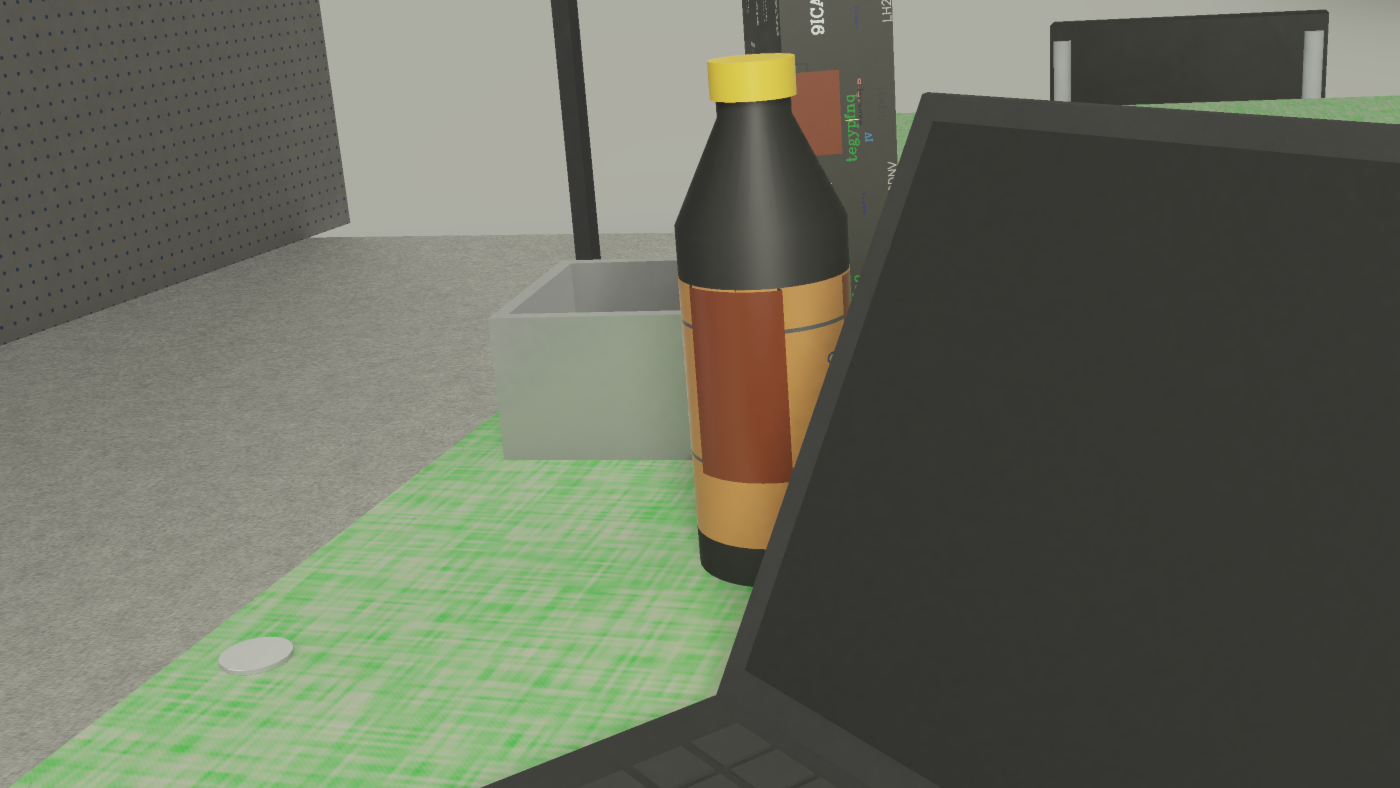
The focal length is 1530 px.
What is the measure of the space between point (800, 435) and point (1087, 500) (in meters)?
0.176

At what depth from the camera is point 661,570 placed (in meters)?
0.570

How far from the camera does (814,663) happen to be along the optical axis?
42.4 cm

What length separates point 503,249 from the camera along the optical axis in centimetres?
539.0

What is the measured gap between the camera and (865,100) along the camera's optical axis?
0.788 metres

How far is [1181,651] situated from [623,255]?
4847 mm

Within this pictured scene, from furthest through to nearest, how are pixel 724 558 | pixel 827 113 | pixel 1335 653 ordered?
pixel 827 113 > pixel 724 558 > pixel 1335 653

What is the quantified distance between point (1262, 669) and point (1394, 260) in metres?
0.090

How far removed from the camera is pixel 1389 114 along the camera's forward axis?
151.0 centimetres

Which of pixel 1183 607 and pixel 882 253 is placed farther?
pixel 882 253

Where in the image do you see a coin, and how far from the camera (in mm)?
(256, 656), 520 mm

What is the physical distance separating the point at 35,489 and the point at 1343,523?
332.2cm

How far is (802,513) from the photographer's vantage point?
0.443 m

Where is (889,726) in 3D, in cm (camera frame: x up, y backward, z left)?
(-8.6, -39.6, -4.9)

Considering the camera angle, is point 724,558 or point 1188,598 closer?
point 1188,598

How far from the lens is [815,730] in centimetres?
41.7

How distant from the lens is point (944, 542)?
0.398 metres

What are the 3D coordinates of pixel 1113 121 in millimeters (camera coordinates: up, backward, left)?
(69, -391, -105)
